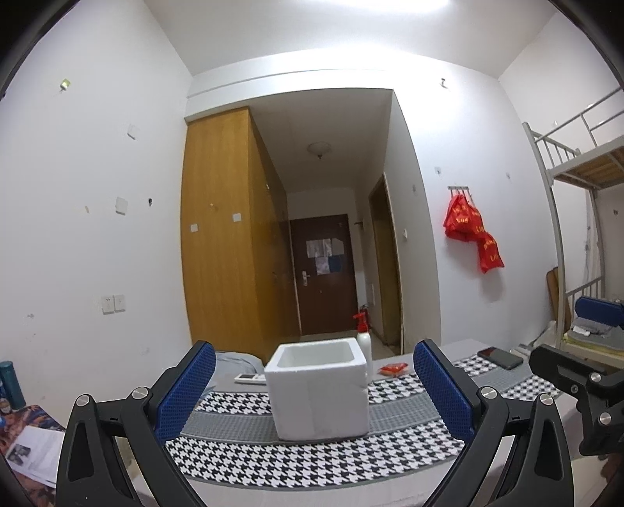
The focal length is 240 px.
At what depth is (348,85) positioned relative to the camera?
61.13 inches

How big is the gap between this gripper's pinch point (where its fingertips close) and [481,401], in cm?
9.3

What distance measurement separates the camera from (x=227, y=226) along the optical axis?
1.644 m

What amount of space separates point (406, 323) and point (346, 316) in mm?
1968

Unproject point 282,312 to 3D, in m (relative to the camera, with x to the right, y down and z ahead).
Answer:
(-0.343, 0.456, 2.611)

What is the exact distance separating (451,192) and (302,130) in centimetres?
162.0

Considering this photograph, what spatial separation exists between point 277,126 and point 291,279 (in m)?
2.339

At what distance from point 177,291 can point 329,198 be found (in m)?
3.286

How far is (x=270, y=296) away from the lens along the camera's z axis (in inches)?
82.57

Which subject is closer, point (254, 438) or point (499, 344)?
point (254, 438)

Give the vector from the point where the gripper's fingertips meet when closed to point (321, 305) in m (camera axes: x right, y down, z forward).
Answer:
(0.144, 0.562, 4.020)

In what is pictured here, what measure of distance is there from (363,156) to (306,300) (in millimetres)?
2514

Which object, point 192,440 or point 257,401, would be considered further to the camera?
point 257,401

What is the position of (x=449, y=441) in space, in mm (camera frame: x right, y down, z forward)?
(238, 297, 289)

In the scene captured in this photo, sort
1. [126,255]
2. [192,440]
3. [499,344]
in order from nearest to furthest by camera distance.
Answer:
[192,440] < [126,255] < [499,344]

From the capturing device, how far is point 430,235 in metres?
1.556

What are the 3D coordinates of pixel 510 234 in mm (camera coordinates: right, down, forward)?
(1638, -311, 1482)

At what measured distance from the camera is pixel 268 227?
91.99 inches

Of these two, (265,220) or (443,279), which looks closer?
(443,279)

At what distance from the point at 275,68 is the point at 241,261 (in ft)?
5.778

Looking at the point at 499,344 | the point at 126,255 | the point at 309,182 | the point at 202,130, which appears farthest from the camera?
the point at 309,182

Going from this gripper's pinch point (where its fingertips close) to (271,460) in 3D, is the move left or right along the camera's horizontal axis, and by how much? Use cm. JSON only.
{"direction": "left", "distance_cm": 7.4}

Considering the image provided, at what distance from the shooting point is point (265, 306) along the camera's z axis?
73.84 inches

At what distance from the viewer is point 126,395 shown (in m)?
0.821

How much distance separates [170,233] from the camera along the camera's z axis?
1.498 metres

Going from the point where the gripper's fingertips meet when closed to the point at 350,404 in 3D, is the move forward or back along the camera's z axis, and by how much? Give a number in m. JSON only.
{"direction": "forward", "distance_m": 0.246}

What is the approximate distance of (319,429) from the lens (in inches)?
14.85
